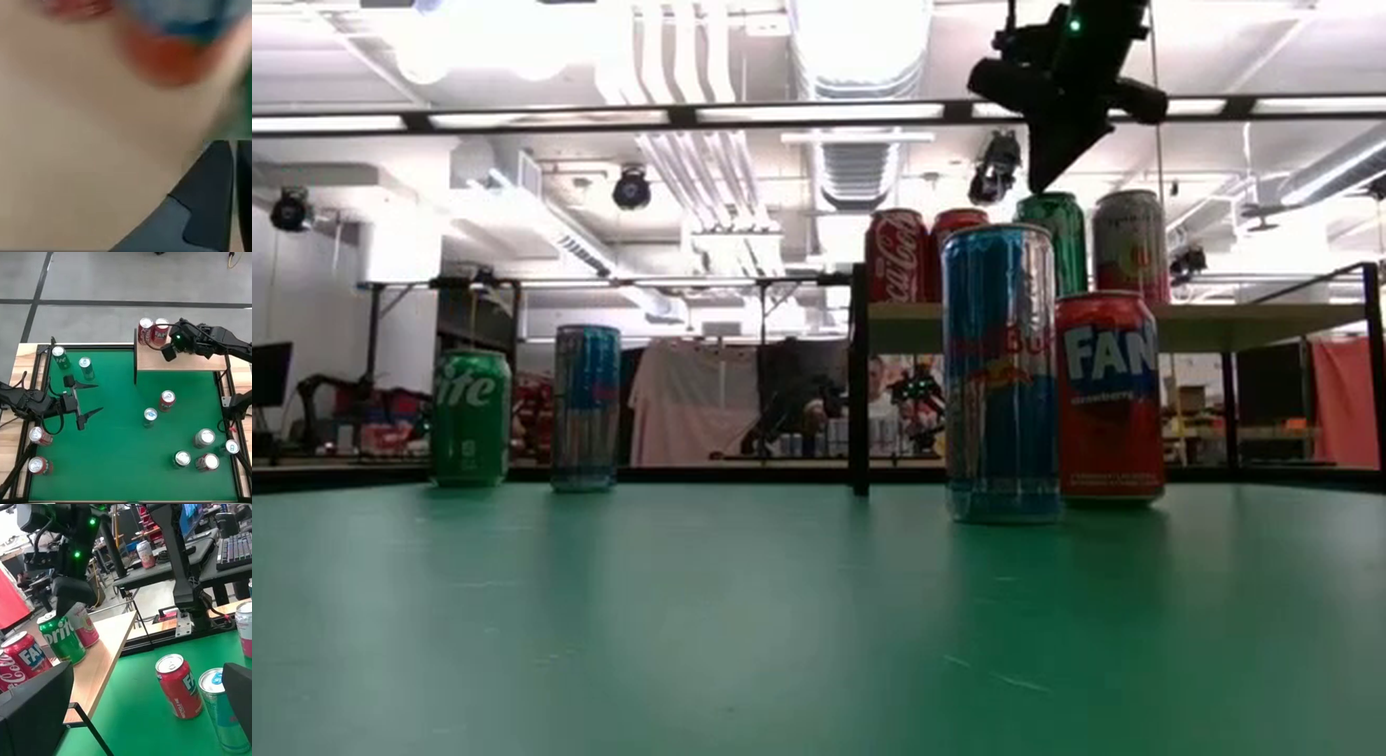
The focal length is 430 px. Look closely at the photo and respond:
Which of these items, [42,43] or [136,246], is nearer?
[136,246]

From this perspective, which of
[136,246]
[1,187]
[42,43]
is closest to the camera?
[136,246]

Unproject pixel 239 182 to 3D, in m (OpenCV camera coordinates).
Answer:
(0.025, 0.012, 0.093)

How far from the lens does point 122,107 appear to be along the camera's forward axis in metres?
0.235

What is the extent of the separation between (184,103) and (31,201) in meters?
0.091

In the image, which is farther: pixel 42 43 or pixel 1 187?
pixel 42 43

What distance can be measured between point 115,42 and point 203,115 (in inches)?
2.52

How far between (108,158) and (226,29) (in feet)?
0.297

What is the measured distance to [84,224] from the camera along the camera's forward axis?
0.718 feet

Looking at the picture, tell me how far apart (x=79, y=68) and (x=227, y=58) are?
83mm

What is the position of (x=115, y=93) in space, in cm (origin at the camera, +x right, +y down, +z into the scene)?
(-0.5, -1.7, 23.7)

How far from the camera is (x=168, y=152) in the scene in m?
0.228

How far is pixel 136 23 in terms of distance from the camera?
0.602ft

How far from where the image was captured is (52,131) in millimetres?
231

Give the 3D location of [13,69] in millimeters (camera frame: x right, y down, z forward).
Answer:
(-57, -30, 239)

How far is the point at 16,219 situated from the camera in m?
0.219

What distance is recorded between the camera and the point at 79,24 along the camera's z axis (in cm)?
24.7

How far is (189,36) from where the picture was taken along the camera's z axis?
0.176 m

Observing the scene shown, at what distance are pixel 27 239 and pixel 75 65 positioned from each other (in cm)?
9.0

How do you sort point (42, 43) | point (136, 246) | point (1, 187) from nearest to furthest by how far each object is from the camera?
point (136, 246), point (1, 187), point (42, 43)

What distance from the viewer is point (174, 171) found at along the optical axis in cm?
22.6
